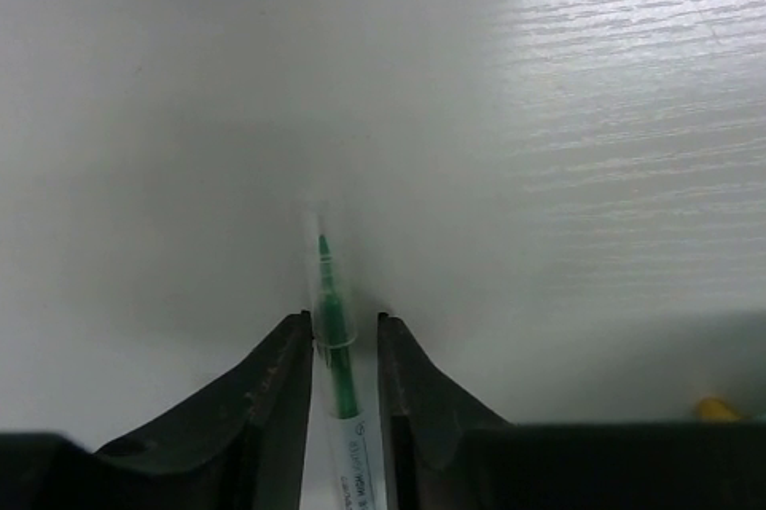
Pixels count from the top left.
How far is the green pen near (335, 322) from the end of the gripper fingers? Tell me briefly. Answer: I estimate 0.2 centimeters.
